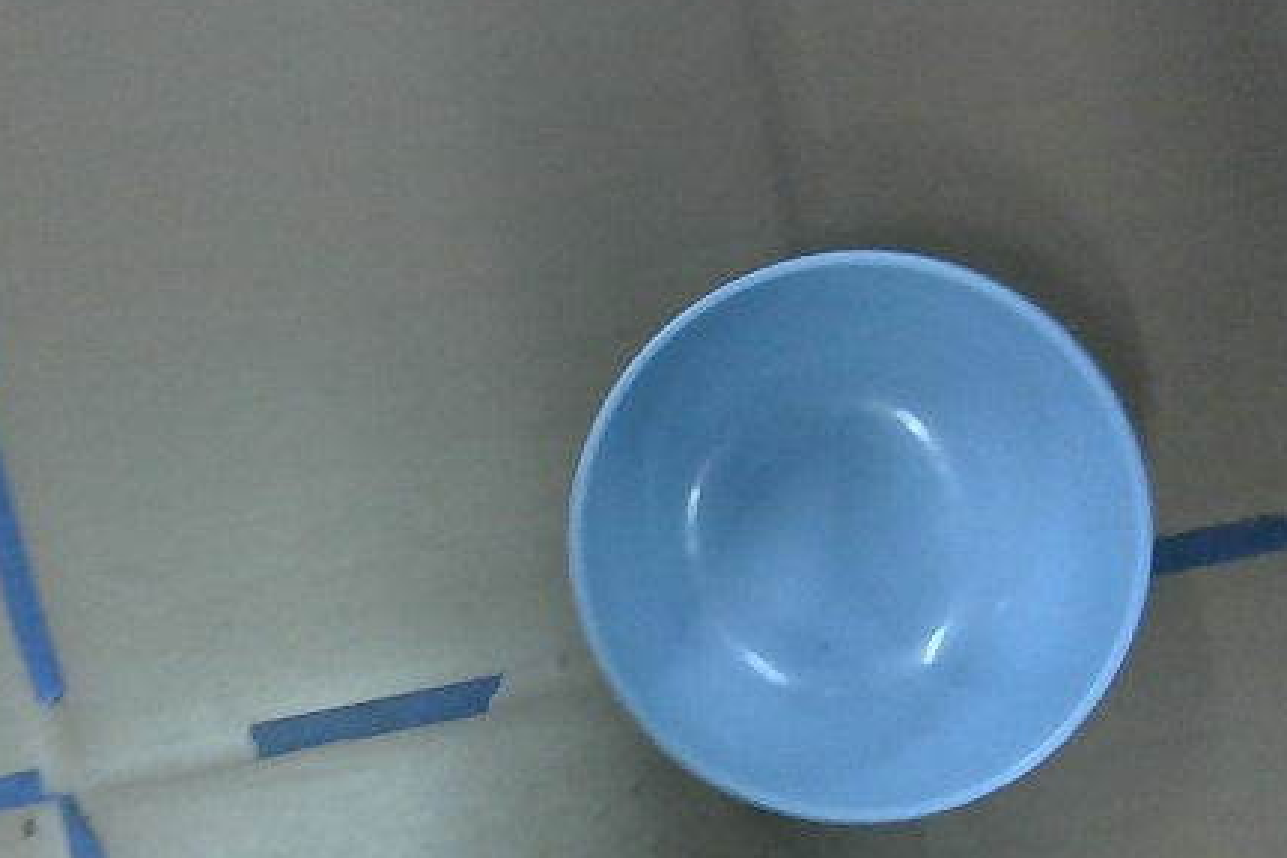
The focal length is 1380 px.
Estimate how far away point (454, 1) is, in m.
0.41
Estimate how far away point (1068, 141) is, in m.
0.41
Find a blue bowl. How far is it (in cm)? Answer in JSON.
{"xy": [862, 525], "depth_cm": 39.0}
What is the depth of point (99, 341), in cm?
42.8
